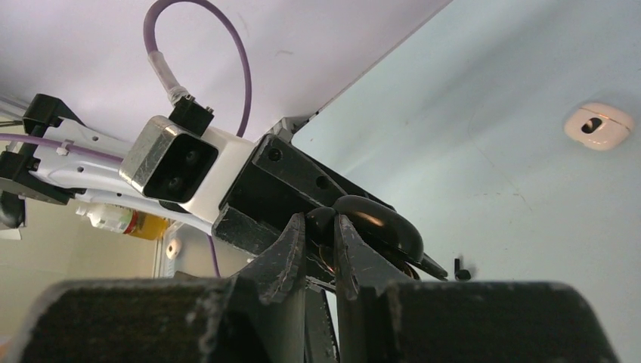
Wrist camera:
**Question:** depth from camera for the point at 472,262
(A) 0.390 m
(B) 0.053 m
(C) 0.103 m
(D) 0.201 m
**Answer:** A

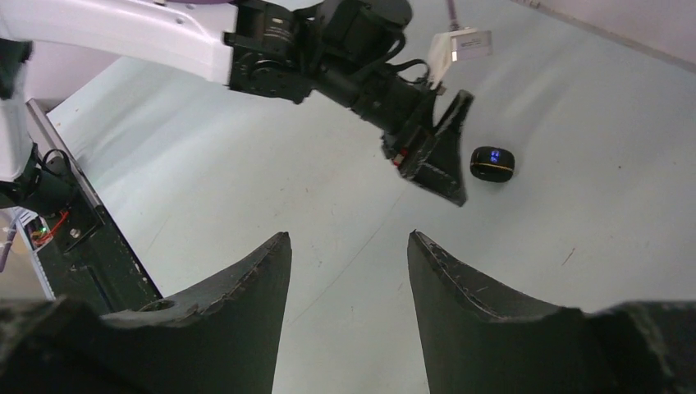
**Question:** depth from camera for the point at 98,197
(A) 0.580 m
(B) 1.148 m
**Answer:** A

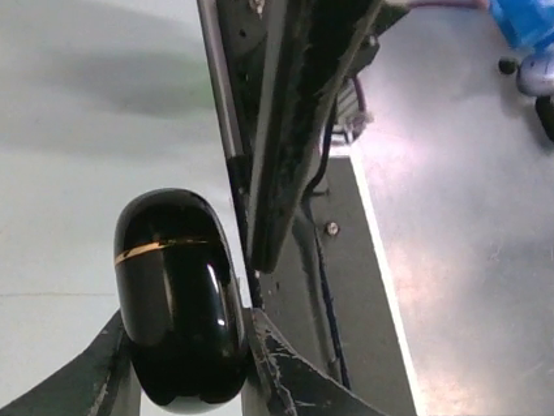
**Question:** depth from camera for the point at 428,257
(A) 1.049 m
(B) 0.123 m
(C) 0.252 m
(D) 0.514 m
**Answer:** D

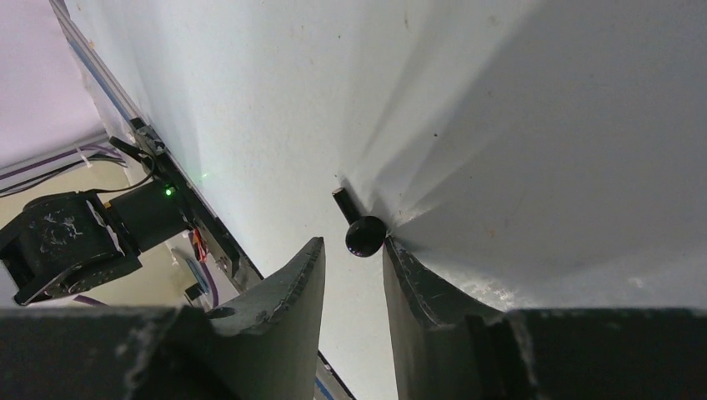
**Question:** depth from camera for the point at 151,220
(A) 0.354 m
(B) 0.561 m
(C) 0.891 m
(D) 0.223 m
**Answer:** A

